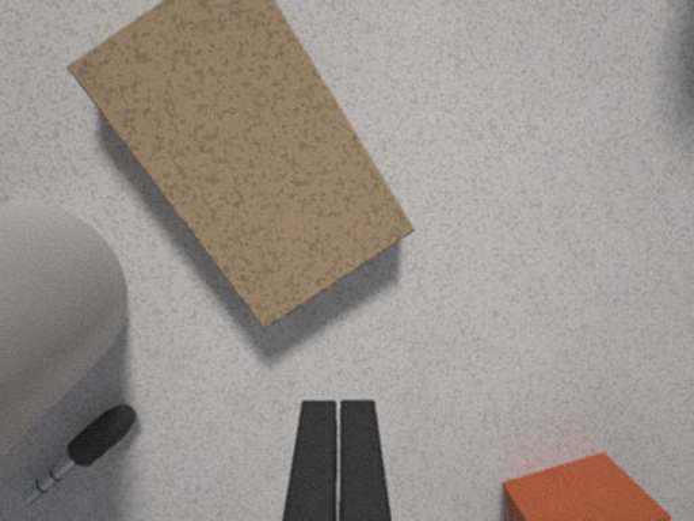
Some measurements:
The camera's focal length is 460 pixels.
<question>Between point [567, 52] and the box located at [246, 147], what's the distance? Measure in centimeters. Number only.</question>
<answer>13</answer>
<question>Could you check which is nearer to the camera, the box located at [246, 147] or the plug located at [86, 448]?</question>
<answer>box</answer>
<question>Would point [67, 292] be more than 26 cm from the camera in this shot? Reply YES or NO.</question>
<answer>NO</answer>
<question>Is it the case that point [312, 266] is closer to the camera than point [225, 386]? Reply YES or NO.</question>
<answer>YES</answer>
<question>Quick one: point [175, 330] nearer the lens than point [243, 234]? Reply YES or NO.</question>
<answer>NO</answer>
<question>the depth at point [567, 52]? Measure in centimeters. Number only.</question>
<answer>18</answer>
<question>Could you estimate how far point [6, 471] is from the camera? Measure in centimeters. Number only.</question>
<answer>19</answer>
